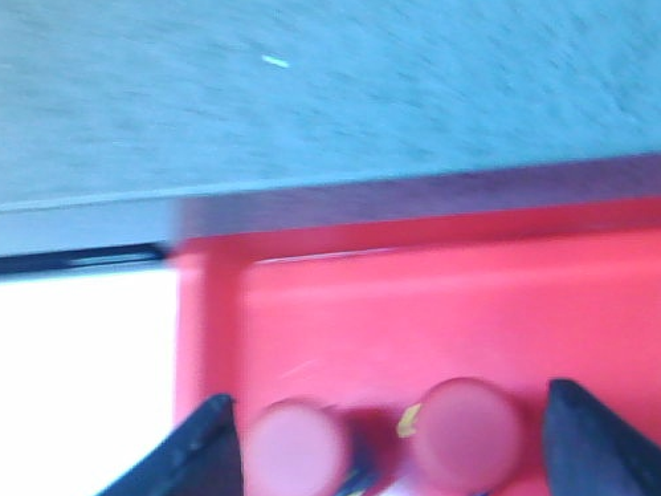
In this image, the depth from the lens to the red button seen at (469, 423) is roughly 21.4 centimeters.
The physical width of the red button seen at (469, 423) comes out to 3.6 centimeters.
